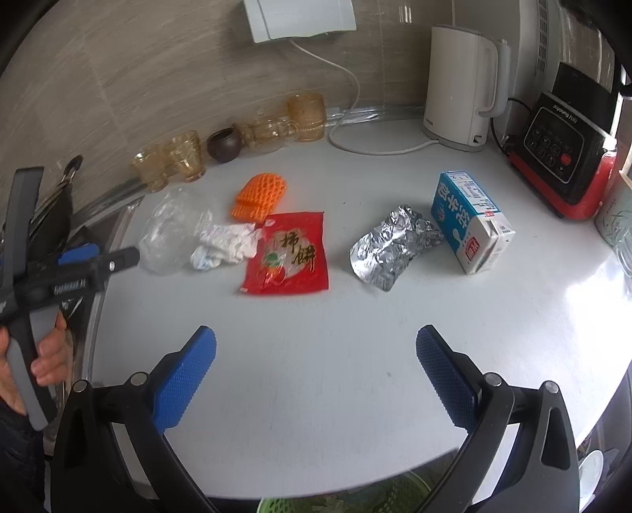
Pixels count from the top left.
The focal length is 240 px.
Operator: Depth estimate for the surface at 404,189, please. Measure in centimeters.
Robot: Looks like 32.8 centimeters.
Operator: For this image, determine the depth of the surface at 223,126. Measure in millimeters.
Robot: Maybe 439 millimeters.
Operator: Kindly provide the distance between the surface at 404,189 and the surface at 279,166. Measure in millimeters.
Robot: Roughly 218 millimeters in a straight line.
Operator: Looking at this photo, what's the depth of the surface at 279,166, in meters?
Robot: Somewhere near 0.405 meters.
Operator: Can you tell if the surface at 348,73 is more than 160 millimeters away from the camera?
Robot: Yes
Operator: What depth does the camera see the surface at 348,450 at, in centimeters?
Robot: It's roughly 15.2 centimeters from the lens.
